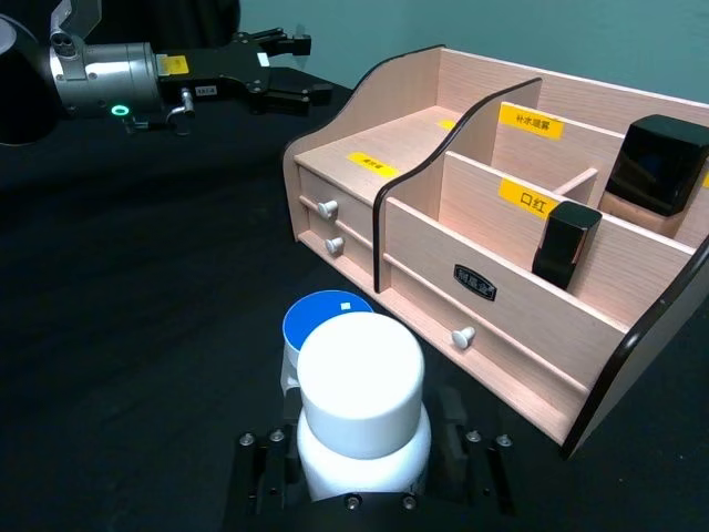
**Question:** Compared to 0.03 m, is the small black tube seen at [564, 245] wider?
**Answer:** nope

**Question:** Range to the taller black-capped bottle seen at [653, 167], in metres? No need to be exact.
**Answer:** approx. 0.22 m

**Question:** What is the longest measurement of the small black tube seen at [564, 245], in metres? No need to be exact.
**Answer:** approx. 0.04 m

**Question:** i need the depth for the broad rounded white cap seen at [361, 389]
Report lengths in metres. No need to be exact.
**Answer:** approx. 0.11 m

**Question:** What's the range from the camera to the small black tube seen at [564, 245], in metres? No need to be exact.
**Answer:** approx. 0.21 m

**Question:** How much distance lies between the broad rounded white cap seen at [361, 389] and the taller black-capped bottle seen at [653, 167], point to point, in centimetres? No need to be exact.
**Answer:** approx. 21 cm

